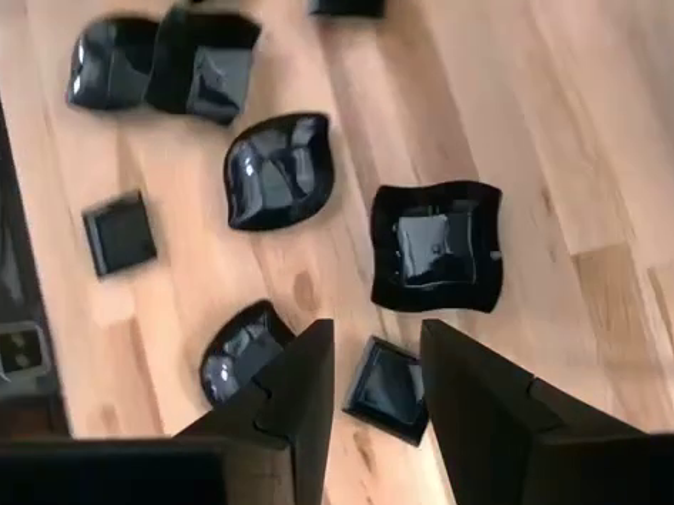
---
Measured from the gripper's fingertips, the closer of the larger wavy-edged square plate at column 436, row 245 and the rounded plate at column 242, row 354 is the larger wavy-edged square plate.
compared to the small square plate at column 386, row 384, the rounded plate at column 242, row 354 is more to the left in this shot.
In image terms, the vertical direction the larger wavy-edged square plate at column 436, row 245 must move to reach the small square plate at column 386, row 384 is down.
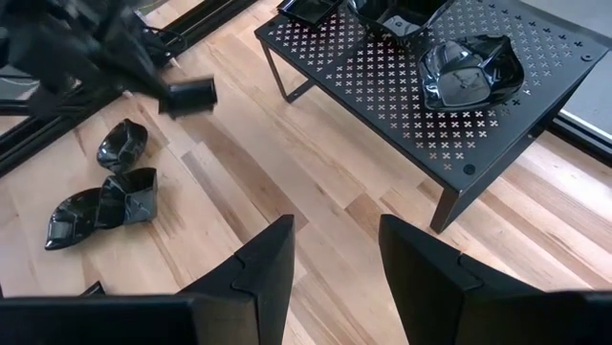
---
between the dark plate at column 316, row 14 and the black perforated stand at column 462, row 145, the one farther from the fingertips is the dark plate.
